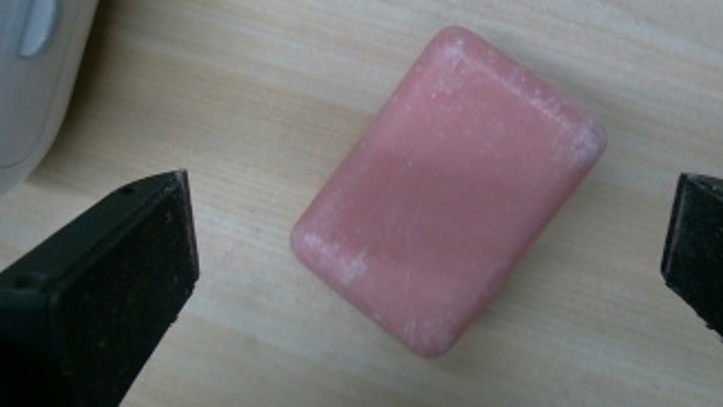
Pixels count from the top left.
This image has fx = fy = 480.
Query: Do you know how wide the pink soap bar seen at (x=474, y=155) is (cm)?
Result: 4.9 cm
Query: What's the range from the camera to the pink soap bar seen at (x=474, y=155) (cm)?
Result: 11.9 cm
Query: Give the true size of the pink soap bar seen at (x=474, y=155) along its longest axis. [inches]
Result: 2.9 in
